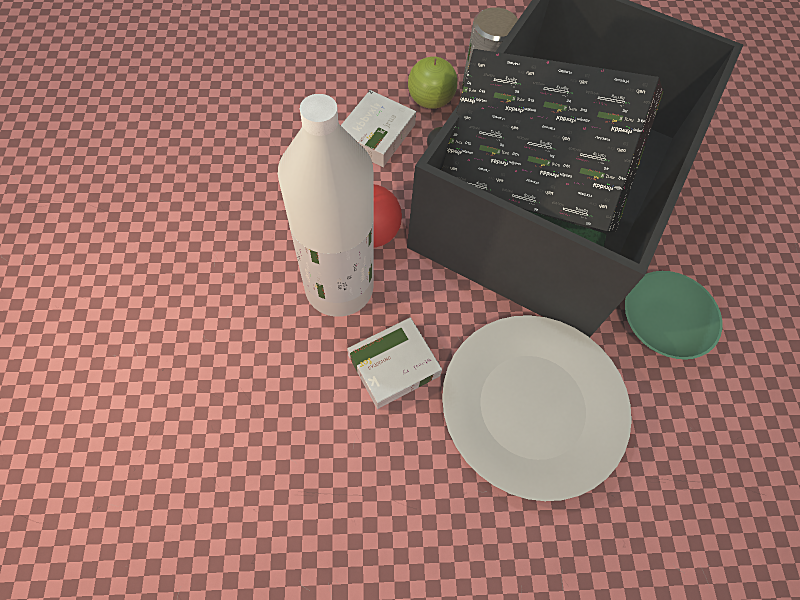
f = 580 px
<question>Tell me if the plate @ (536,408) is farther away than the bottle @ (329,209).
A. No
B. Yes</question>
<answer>B</answer>
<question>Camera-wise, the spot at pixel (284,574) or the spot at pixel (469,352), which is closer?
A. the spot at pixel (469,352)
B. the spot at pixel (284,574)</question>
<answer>B</answer>
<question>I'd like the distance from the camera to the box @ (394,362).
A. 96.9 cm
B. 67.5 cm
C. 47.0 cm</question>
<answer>B</answer>
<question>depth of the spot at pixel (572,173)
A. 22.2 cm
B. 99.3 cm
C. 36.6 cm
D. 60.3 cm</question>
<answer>D</answer>
